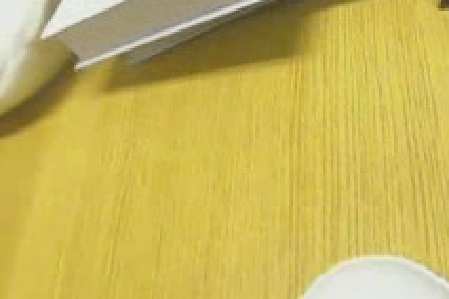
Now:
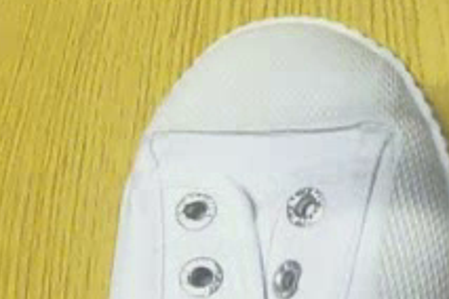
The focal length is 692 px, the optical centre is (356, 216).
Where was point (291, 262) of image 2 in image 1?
out of view
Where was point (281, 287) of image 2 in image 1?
out of view
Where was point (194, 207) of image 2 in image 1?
out of view
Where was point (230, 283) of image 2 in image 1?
out of view
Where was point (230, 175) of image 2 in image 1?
out of view
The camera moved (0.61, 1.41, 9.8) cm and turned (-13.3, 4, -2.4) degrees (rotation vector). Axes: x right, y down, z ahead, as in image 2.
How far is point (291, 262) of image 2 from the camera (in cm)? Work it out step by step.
Same point in image 1: out of view, so can't triangulate
Estimated depth ≈ 14.4 cm
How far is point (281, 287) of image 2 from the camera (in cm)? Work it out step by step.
Same point in image 1: out of view, so can't triangulate
Estimated depth ≈ 14.3 cm
